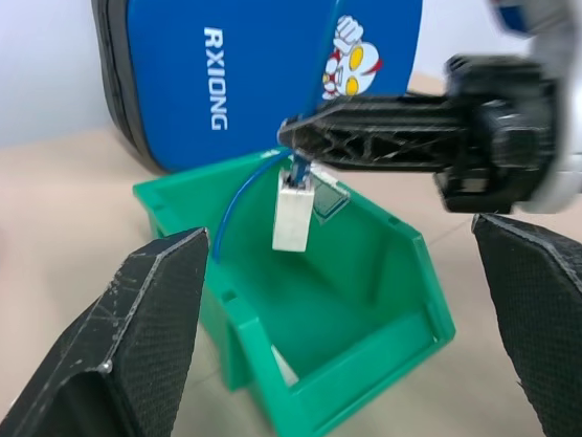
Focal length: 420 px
* **the bin @ (389, 309) distance from viewpoint (mm):** 248
* **true distance pixel (166, 148) to pixel (303, 215) (mm):** 227
* **pixel (135, 335) depth from viewpoint (mm):** 62
